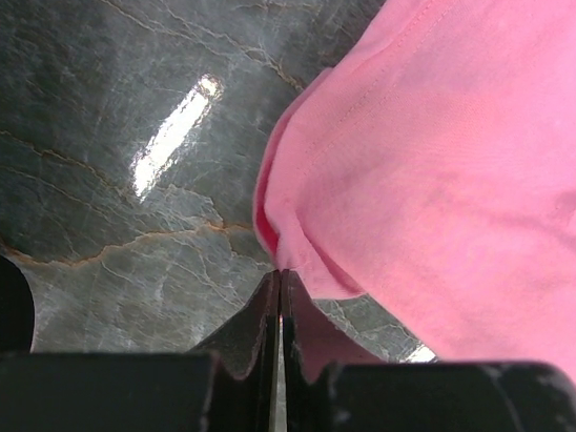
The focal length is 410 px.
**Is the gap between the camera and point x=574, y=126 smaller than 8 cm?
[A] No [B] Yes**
A

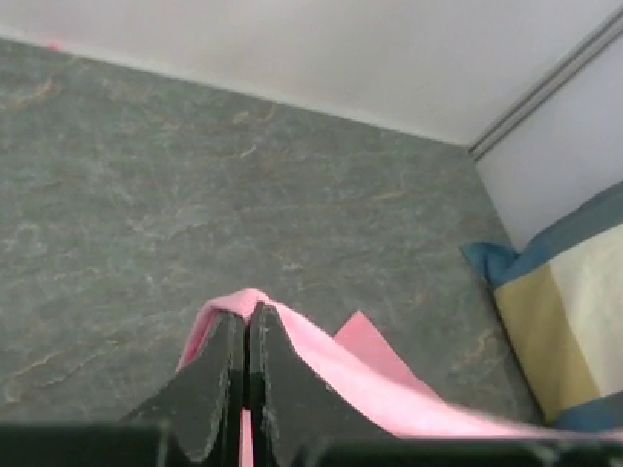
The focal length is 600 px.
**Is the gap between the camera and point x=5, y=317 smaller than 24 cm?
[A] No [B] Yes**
A

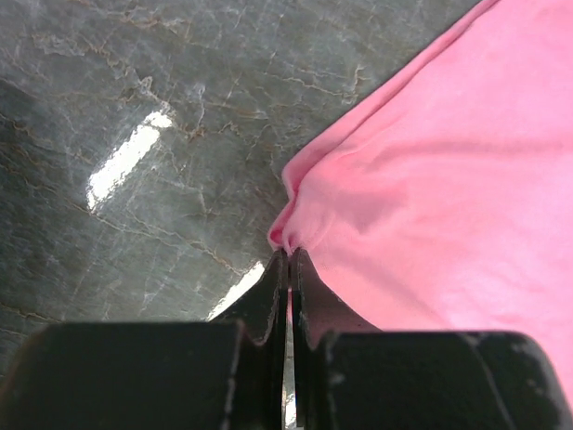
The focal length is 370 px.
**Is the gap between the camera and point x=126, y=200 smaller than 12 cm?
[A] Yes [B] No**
B

